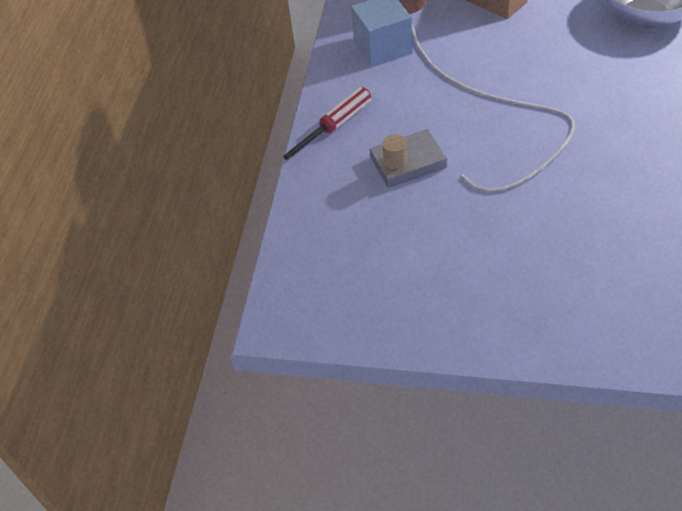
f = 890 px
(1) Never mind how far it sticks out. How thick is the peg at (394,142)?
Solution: about 1.1 inches
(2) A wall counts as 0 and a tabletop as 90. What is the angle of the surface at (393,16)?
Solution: about 89°
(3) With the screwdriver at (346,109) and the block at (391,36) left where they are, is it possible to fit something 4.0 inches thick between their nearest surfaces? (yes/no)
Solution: no
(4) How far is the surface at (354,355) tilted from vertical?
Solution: about 90°
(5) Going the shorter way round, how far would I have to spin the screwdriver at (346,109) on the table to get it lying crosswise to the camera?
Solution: about 47°
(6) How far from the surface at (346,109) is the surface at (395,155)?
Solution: about 4.6 inches
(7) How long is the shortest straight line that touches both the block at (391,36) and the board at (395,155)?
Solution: about 5.9 inches
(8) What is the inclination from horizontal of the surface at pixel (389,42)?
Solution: about 90°
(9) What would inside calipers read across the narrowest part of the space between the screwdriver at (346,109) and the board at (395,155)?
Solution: about 2.3 inches
